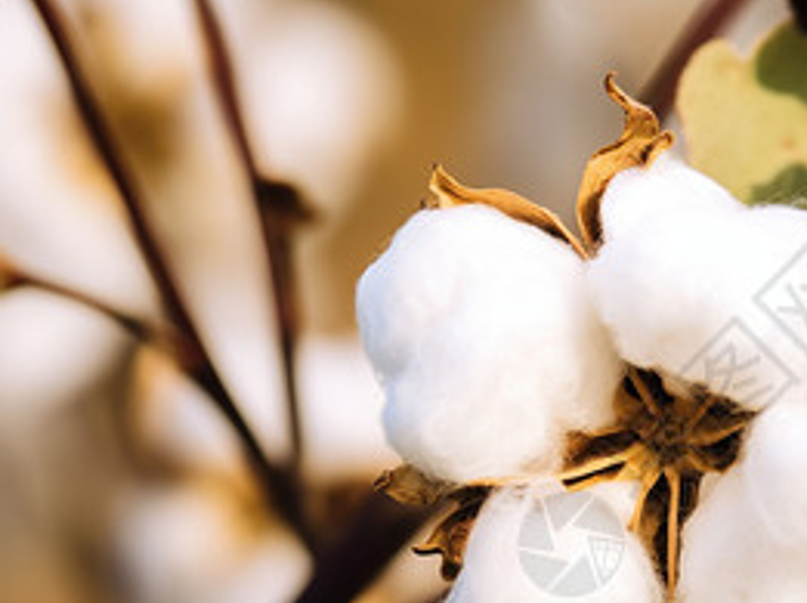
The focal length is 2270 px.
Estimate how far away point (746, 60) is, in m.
0.305
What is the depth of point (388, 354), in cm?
24.0
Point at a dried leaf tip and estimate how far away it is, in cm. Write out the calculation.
Pixel: (616, 159)
Opposite edges: (585, 248), (641, 103)
Size in pixels = √((641 − 585)² + (248 − 103)²) = 155 px
Actual size ≈ 1.7 cm
Depth = focal length × actual size / size in pixels = 2270 × 1.7 / 155 = 24.9 cm
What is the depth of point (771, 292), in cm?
23.0
